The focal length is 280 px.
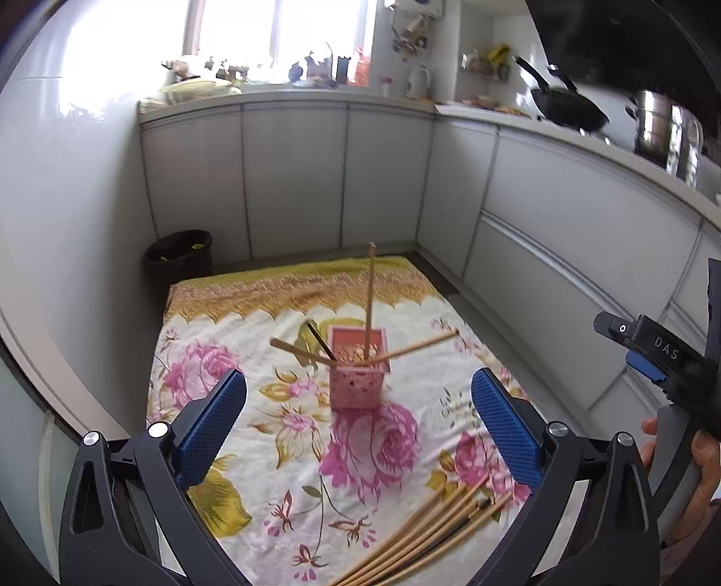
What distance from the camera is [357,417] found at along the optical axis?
0.368 meters

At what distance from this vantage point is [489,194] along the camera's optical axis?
2.833 ft

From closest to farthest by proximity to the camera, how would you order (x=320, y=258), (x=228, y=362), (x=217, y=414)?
(x=217, y=414), (x=228, y=362), (x=320, y=258)

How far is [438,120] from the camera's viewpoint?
3.264 ft

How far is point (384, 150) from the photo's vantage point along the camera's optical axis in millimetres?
1044

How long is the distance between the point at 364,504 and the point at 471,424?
0.638 ft

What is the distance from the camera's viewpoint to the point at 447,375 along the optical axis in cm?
43.9

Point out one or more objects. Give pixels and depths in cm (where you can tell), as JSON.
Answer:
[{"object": "dark stick", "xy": [326, 350]}, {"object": "dark bin", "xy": [180, 259], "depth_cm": 70.1}, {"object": "pink perforated square cup", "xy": [358, 372], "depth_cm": 32.1}, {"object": "black wok", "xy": [568, 108]}, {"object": "flowered cloth", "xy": [253, 487], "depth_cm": 26.1}]

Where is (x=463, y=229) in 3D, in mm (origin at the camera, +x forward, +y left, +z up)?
(1037, -408, 263)

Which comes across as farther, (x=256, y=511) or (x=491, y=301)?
(x=491, y=301)

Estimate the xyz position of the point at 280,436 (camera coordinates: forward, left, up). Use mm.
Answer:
(329, 108, -190)

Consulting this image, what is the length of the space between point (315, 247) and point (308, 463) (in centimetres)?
100.2

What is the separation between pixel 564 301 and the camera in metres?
0.653

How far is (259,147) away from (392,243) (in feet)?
2.515

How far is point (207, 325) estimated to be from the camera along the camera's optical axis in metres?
0.468

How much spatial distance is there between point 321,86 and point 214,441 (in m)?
1.515

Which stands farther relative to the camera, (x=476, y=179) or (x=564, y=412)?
(x=476, y=179)

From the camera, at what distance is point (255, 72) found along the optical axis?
3.502 feet
